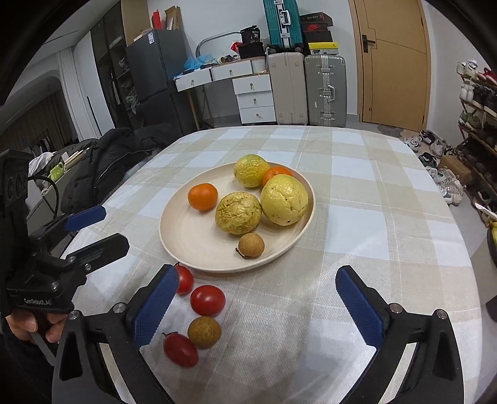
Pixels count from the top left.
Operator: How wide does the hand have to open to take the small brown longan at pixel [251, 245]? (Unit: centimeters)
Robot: 2.7
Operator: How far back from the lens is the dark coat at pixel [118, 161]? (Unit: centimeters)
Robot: 64.4
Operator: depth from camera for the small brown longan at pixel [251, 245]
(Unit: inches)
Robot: 7.4
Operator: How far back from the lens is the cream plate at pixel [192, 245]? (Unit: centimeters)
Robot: 22.6
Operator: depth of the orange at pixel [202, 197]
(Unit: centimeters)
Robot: 24.7
